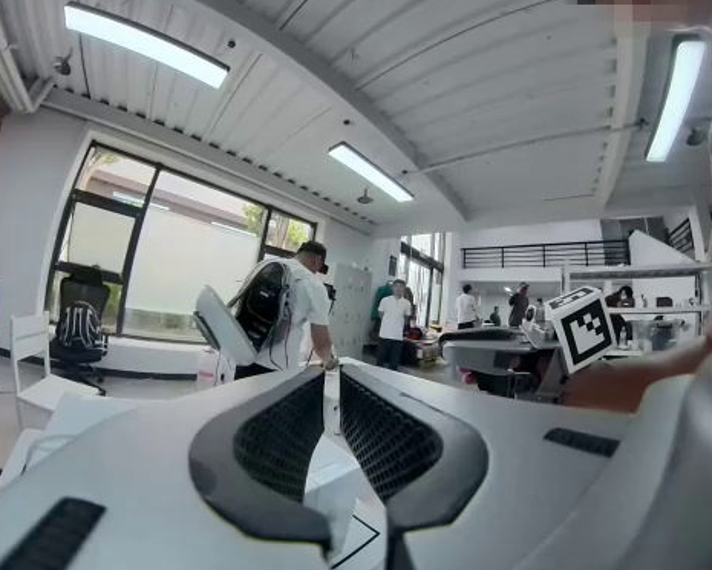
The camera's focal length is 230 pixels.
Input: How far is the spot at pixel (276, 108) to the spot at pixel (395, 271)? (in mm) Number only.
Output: 3786
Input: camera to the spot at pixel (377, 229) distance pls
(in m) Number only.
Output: 4.589
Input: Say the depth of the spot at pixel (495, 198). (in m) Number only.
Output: 2.908
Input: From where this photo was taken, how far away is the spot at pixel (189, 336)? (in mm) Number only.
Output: 2751
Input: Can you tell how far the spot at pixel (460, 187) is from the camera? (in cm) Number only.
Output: 278.5
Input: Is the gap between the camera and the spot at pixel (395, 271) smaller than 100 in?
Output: no
